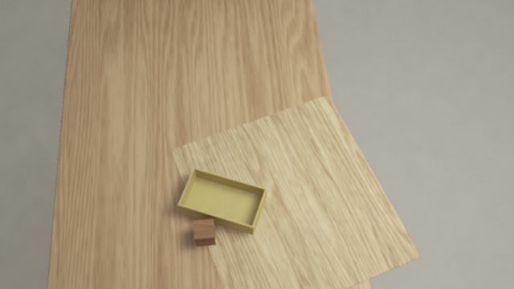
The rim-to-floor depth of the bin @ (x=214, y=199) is 0.03m.
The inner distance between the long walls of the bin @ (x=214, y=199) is 0.07m.
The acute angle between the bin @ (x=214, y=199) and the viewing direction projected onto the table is 71 deg.
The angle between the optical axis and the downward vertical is 30 deg.
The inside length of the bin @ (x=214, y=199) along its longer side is 0.12m.
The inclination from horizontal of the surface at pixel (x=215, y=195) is 0 deg.
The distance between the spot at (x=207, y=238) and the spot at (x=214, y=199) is 0.09m.
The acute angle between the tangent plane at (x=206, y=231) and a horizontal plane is 0 deg.
